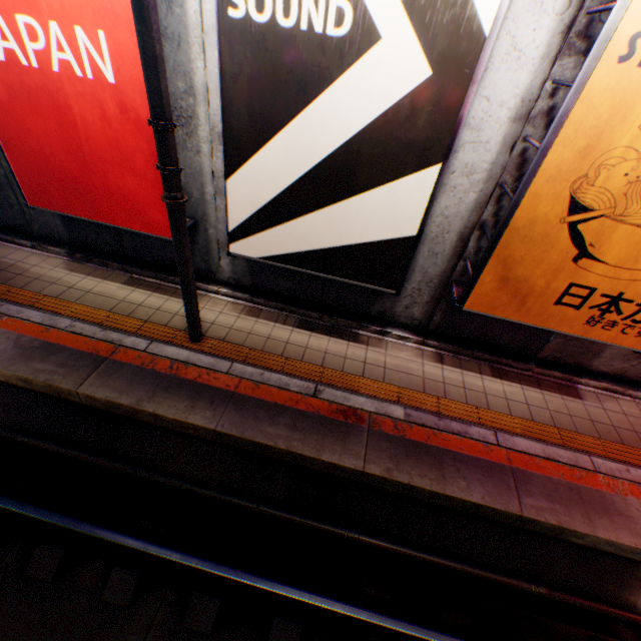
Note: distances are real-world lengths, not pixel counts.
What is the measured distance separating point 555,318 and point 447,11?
3.88 metres

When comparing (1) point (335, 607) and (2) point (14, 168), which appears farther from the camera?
(2) point (14, 168)

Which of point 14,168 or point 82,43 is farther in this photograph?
point 14,168

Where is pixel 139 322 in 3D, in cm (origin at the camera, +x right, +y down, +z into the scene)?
(-308, 3, 547)

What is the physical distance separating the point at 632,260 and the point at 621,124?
5.32ft

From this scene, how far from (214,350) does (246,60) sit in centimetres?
384

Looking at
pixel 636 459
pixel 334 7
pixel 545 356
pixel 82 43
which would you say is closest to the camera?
pixel 334 7

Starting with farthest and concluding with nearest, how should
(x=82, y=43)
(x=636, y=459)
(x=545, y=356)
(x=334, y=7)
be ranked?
(x=545, y=356) → (x=636, y=459) → (x=82, y=43) → (x=334, y=7)

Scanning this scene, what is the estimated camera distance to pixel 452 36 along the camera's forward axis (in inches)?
117

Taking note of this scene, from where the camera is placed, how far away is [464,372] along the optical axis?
5.66 meters

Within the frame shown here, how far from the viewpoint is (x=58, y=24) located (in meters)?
3.57

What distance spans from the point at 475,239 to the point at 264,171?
315 cm

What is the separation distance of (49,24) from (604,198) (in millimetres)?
6458

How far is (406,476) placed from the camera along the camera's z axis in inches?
162

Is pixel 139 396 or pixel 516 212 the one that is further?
pixel 139 396

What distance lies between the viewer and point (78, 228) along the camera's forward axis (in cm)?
619

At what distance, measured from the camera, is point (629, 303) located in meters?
4.18

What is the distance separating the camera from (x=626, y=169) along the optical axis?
3316 millimetres

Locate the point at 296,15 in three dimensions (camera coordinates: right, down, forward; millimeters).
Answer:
(-228, -2957, 3107)

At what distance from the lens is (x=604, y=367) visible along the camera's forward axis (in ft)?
18.5

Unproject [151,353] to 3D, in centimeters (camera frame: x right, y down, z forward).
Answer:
(-265, 51, 503)

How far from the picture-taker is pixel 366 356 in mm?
5621

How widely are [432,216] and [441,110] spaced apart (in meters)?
1.54
